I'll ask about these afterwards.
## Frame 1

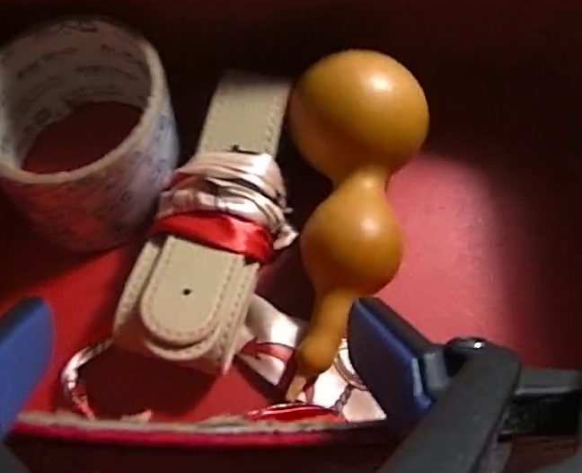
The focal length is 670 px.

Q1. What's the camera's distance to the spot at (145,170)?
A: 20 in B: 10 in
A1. B: 10 in

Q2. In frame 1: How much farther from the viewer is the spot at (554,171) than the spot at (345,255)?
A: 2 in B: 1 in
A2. A: 2 in

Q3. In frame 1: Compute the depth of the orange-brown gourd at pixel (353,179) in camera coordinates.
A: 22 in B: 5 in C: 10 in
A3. C: 10 in

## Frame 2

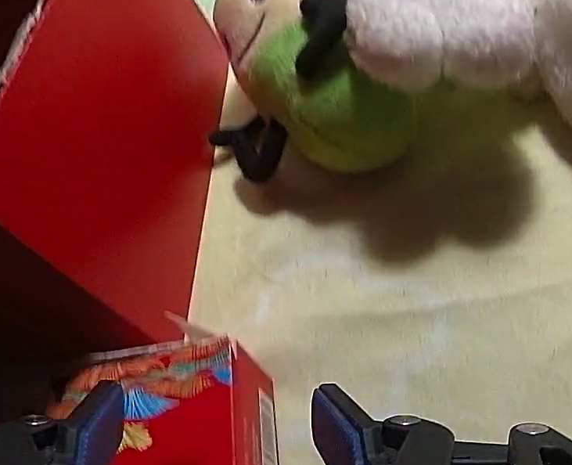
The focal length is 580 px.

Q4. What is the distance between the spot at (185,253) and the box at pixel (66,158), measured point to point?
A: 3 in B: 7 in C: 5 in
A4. A: 3 in

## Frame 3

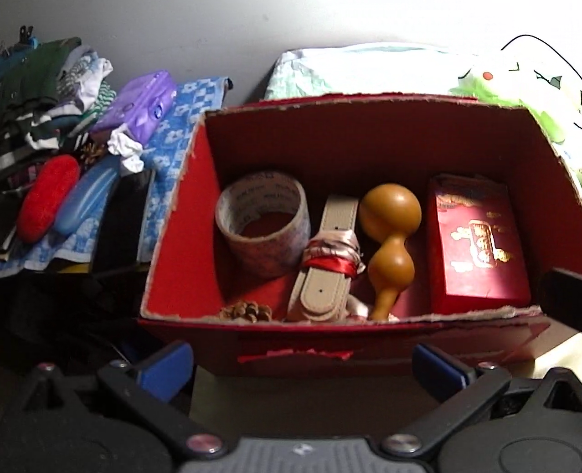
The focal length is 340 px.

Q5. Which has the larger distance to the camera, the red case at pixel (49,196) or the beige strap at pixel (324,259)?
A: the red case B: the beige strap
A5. A: the red case

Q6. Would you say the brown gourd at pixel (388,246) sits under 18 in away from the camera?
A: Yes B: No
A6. A: Yes

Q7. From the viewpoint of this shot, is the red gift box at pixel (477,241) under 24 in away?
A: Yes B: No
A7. A: Yes

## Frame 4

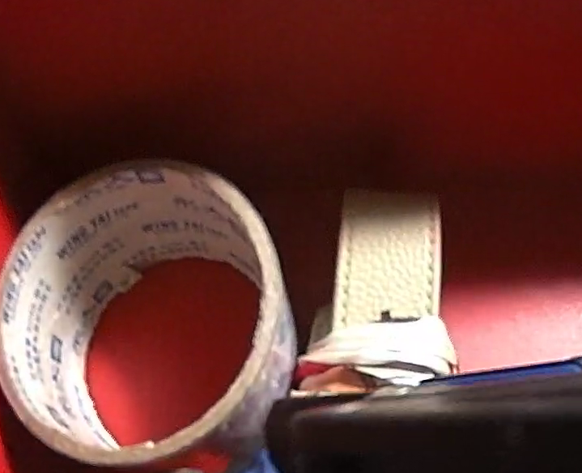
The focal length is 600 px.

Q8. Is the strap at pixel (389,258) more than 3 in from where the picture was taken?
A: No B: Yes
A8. B: Yes

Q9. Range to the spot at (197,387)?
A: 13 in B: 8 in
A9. B: 8 in

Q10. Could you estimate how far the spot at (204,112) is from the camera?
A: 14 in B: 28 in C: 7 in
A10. C: 7 in

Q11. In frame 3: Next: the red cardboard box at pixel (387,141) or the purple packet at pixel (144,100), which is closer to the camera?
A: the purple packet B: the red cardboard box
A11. B: the red cardboard box

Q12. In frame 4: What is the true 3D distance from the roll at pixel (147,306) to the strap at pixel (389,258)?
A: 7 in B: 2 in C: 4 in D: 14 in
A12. C: 4 in

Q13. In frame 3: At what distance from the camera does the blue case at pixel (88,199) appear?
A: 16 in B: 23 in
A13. A: 16 in

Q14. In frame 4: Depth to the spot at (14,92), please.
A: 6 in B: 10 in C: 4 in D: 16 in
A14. A: 6 in

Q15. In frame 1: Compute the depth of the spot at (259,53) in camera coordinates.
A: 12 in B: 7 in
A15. A: 12 in

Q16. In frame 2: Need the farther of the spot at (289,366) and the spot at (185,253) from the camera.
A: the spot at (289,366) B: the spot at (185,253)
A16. B: the spot at (185,253)

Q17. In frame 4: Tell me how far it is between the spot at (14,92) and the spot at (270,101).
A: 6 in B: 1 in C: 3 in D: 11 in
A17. C: 3 in

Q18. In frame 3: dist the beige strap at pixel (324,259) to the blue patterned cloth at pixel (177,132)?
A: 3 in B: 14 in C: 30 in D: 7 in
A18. B: 14 in

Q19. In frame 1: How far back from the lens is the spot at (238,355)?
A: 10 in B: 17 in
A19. A: 10 in

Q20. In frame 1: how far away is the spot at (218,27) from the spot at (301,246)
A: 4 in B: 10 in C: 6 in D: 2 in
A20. A: 4 in

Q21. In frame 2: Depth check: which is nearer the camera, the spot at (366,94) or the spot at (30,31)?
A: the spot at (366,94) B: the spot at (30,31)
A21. B: the spot at (30,31)

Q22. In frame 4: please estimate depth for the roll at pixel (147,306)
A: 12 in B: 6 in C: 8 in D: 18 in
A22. C: 8 in

